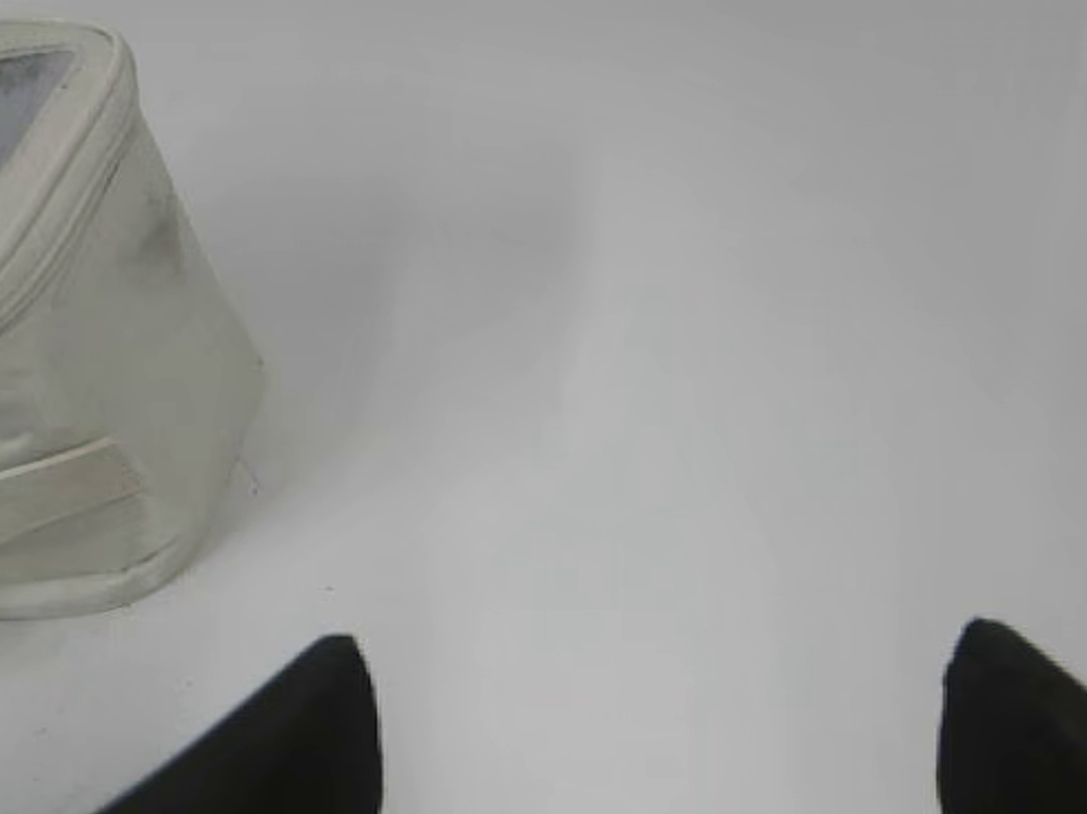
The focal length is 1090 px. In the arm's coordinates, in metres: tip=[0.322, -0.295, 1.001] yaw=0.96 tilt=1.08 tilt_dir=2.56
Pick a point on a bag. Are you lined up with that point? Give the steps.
Bag: pixel (74, 378)
Spot straight below the gripper: below the image
Offset right in the image ≈ -0.167 m
Offset up in the image ≈ 0.162 m
Image right, in the arm's axes = (cos(yaw), sin(yaw)) = (cos(0.96), sin(0.96)) = (0.574, 0.819)
Image up, in the arm's axes = (-sin(yaw), cos(yaw)) = (-0.819, 0.574)
Move = offset right × image right + offset up × image up = -0.167 × (0.574, 0.819) + 0.162 × (-0.819, 0.574) = (-0.229, -0.044) m
Goal = tip + move = (0.322, -0.295) + (-0.229, -0.044) = (0.093, -0.339) m
Length of the move = √((-0.229)² + (-0.044)²) = 0.233 m
Lined up (within 0.02 m)? 0.233 ≥ 0.02, so no
